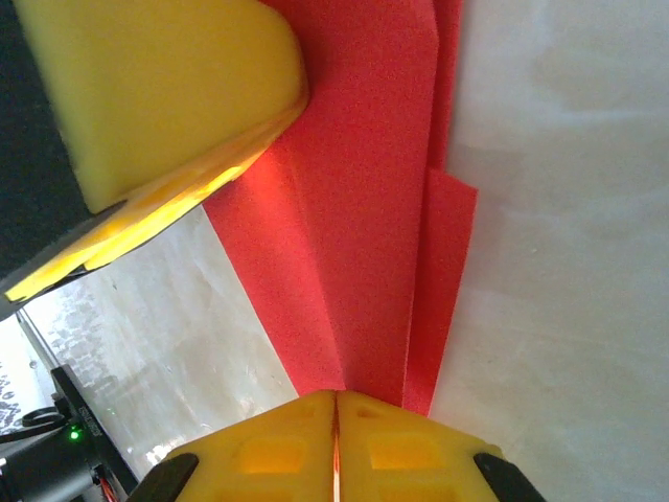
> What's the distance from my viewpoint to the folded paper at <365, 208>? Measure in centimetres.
7.6 centimetres.
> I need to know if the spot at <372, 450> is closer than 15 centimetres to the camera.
Yes.
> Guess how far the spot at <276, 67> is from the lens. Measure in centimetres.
6.5 centimetres.
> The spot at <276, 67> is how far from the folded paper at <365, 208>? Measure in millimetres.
28 millimetres.
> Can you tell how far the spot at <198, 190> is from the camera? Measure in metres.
0.081 metres.
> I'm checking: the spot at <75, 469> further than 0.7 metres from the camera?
No.
